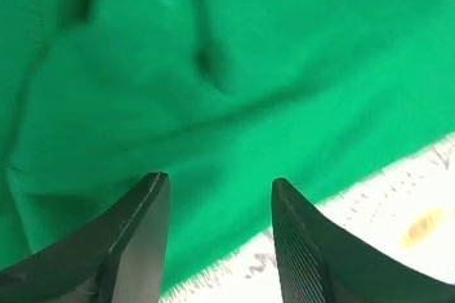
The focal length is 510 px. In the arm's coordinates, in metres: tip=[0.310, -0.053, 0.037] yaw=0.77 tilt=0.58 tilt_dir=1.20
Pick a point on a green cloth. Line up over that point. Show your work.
Green cloth: pixel (226, 0)
Where the gripper would land: (195, 160)
Offset right in the image ≈ 0.005 m
Offset up in the image ≈ 0.055 m
Image right, in the arm's axes = (cos(yaw), sin(yaw)) = (cos(0.77), sin(0.77)) = (0.718, 0.696)
Image up, in the arm's axes = (-sin(yaw), cos(yaw)) = (-0.696, 0.718)
Move = offset right × image right + offset up × image up = 0.005 × (0.718, 0.696) + 0.055 × (-0.696, 0.718) = (-0.035, 0.043) m
New position = tip + move = (0.310, -0.053) + (-0.035, 0.043) = (0.275, -0.010) m
Length of the move = √((-0.035)² + 0.043²) = 0.055 m
Lined up to begin with (within 0.02 m)? 0.055 ≥ 0.02, so no
